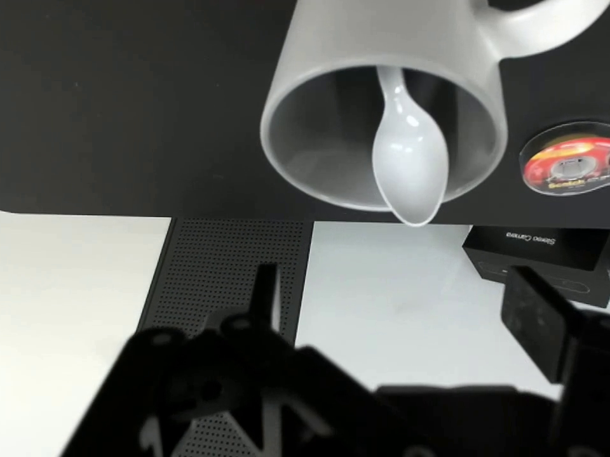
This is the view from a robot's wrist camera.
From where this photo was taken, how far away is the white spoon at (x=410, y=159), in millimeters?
180 mm.

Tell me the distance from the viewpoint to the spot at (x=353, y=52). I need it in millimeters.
130 mm.

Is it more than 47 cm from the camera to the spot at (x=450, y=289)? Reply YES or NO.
YES.

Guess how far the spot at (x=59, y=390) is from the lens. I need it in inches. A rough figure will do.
35 in.

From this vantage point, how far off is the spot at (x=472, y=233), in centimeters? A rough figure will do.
73 cm.

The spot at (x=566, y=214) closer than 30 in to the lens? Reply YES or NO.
YES.

